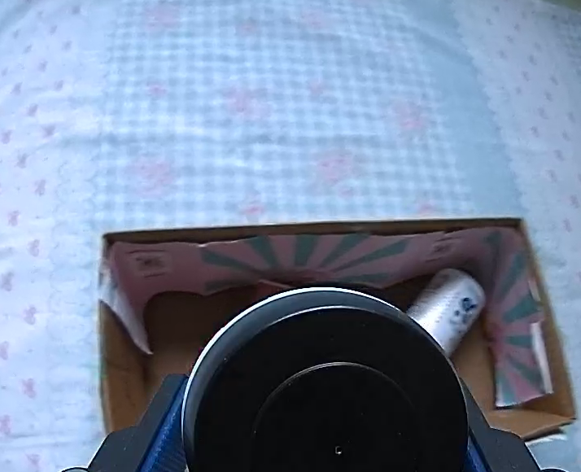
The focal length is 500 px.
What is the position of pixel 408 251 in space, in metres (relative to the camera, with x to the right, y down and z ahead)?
(0.090, 0.011, 0.376)

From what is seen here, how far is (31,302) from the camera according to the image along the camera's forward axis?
0.379 metres

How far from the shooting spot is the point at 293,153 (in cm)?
47.4

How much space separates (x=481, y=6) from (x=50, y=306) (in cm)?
64.3

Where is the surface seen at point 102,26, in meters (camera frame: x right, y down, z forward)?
(-0.217, -0.240, 0.510)

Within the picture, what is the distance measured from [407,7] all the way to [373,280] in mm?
383

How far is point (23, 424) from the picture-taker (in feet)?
1.106

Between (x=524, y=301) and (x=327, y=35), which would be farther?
(x=327, y=35)

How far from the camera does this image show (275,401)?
75 mm

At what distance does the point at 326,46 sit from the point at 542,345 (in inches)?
15.22

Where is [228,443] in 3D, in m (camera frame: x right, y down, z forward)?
(-0.010, 0.033, 0.074)

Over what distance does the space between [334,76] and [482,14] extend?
0.883 ft

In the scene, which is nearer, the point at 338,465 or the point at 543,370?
the point at 338,465

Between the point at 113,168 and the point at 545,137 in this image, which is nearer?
the point at 113,168

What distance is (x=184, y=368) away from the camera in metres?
0.374

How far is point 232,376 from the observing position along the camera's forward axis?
0.076 meters

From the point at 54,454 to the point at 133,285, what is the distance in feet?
0.497

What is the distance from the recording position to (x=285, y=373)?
0.251 feet

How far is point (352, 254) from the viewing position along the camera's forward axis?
0.373 m

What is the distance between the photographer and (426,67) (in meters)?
0.548

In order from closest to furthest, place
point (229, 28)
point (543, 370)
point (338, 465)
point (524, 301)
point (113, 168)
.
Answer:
point (338, 465) → point (543, 370) → point (524, 301) → point (113, 168) → point (229, 28)

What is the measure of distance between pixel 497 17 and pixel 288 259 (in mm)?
495

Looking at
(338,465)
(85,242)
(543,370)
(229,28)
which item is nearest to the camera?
(338,465)
